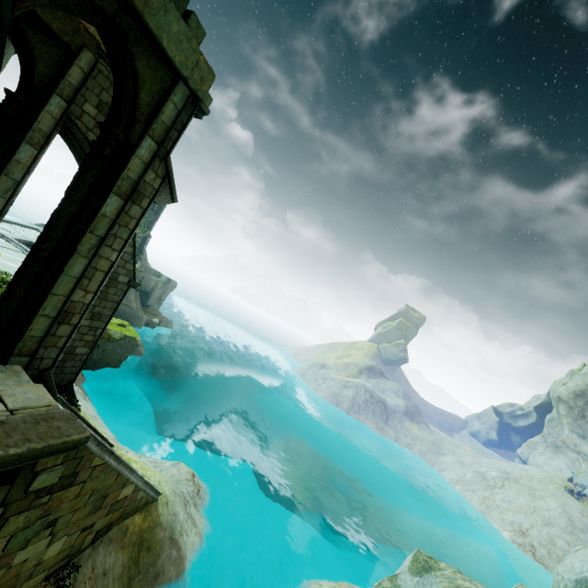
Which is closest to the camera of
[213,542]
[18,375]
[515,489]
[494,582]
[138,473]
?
[18,375]

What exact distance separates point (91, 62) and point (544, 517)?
46570mm

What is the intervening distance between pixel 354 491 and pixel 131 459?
2675 centimetres

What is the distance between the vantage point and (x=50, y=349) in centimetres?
668

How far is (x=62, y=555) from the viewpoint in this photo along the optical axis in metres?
6.67

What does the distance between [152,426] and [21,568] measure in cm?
1444

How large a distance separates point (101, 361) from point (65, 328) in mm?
12674

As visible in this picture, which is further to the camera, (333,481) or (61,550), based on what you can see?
(333,481)

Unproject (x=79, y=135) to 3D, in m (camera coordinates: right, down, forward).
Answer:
(-6.40, -4.73, 8.77)

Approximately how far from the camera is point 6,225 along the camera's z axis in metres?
19.5

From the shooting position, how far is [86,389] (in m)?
16.0

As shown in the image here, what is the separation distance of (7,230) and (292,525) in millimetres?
23614

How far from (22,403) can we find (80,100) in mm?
8222

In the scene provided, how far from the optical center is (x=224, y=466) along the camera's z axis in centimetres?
1623

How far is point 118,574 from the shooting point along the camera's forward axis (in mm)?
7711

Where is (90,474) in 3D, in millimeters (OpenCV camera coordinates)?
(-4369, 3876, 6312)

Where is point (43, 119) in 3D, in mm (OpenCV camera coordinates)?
(-6693, -4654, 7859)

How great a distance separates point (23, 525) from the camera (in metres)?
5.30

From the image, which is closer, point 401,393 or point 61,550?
point 61,550

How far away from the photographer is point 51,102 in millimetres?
7848

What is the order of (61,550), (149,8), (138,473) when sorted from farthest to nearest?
(138,473)
(61,550)
(149,8)

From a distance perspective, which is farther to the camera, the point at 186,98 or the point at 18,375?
the point at 186,98

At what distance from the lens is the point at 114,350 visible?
17.6m
